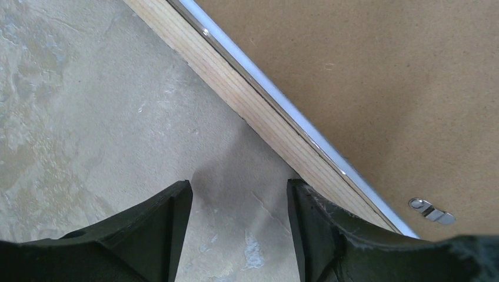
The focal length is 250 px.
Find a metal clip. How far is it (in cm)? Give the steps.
Position in the image: (432, 212)
Endpoints: (409, 200), (452, 223)
Size in the image = √((452 - 409)² + (223 - 200)²) = 49 px
Actual size ≈ 2.7 cm
Distance from the camera = focal length · actual size / size in the image = 250 · 2.7 / 49 = 13.8 cm
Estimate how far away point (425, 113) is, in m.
0.12
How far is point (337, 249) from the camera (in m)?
0.07
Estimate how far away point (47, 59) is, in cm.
14.7
